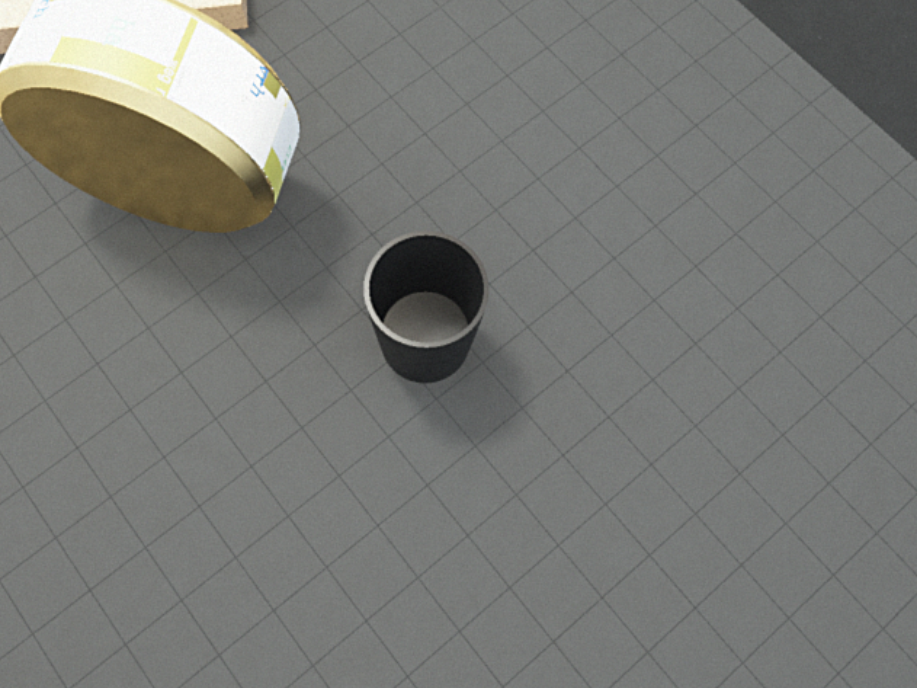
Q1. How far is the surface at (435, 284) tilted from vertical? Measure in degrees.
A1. 4 deg

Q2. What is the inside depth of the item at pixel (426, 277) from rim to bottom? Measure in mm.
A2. 39 millimetres

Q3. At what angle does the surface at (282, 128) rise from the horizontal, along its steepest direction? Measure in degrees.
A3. 81 deg

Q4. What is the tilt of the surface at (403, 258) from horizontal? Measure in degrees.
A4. 87 deg

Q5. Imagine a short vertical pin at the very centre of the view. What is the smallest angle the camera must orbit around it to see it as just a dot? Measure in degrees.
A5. 18 deg

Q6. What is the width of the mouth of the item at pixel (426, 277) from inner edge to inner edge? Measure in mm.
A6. 33 millimetres

